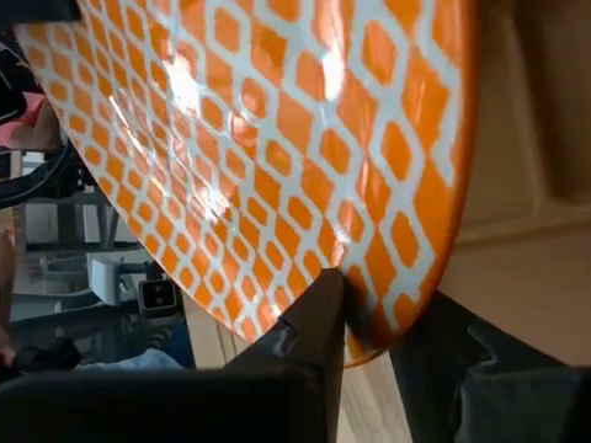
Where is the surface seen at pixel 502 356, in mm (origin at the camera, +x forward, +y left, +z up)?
(59, -31, -20)

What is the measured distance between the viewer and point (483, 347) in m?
0.061

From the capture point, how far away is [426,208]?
78mm

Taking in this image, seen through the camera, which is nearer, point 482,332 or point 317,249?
point 482,332

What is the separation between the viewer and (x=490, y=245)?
0.178 meters

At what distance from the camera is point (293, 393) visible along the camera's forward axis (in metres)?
0.035

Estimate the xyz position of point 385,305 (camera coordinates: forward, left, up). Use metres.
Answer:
(0.089, -0.020, -0.019)

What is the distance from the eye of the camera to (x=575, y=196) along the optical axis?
148mm

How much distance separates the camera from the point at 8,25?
0.570 ft

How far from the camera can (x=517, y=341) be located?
0.207 ft

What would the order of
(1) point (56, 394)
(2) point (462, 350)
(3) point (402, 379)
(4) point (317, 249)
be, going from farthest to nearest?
1. (4) point (317, 249)
2. (3) point (402, 379)
3. (2) point (462, 350)
4. (1) point (56, 394)

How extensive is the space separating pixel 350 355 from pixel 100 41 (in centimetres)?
16.1

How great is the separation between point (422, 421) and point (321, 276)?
0.124 feet

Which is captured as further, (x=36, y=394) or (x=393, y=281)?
(x=393, y=281)

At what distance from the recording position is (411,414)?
80 millimetres

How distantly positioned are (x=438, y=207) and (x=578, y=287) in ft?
0.377

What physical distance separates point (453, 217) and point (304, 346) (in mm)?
36

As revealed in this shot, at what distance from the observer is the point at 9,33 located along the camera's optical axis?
179 millimetres

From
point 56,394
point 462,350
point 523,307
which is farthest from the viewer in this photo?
point 523,307

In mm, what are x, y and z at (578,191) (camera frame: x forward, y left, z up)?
(147, -109, 12)

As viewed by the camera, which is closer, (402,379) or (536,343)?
(402,379)
